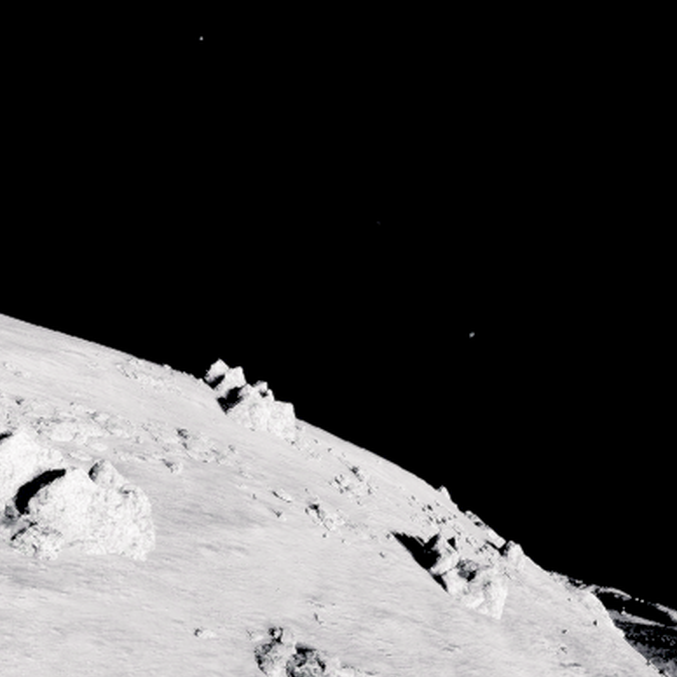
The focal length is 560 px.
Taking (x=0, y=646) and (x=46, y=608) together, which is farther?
(x=46, y=608)

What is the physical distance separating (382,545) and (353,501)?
6.57 m

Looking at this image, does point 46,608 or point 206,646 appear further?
point 206,646

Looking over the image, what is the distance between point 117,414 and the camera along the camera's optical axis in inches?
1325

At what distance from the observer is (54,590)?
15.9 metres

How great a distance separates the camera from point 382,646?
21.3m

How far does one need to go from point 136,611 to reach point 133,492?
4.69 metres

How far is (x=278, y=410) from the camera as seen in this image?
49209mm

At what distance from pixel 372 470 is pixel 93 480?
39.3 m

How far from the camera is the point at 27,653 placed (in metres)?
13.0

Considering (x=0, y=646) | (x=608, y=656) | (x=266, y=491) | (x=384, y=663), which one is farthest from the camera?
(x=608, y=656)

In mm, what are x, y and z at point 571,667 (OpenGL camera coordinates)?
(14236, -20169, -30121)

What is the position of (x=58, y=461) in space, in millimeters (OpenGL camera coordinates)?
(-9450, -4483, -20398)

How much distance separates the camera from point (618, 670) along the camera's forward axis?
3359 centimetres

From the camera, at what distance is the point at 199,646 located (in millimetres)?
16148

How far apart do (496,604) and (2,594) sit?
27.3 metres

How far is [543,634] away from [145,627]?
2943 centimetres

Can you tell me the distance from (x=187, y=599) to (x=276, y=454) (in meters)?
23.8

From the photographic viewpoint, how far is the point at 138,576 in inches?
728

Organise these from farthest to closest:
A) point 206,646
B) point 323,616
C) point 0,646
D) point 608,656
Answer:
1. point 608,656
2. point 323,616
3. point 206,646
4. point 0,646

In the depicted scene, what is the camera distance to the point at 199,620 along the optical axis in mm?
17512

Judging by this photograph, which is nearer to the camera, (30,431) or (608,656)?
(30,431)

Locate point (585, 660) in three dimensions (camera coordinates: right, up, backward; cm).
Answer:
(1644, -2150, -3275)
